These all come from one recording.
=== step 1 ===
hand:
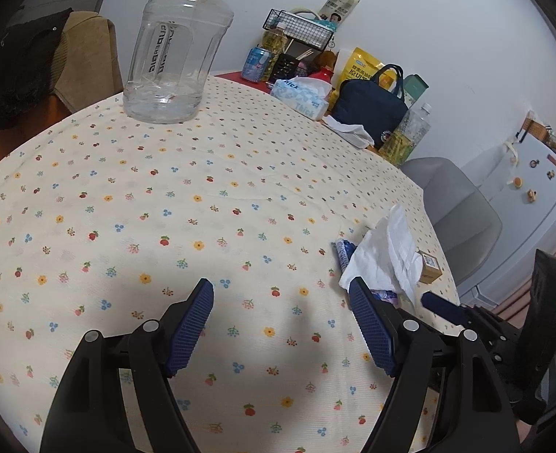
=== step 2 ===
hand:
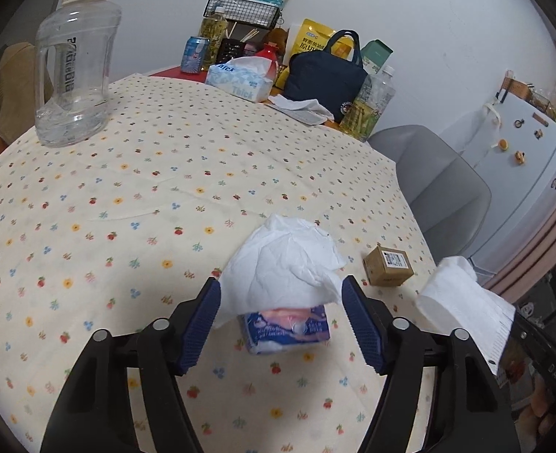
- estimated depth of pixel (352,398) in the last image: 125 millimetres
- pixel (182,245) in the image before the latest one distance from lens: 155 millimetres
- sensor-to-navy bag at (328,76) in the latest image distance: 505 millimetres
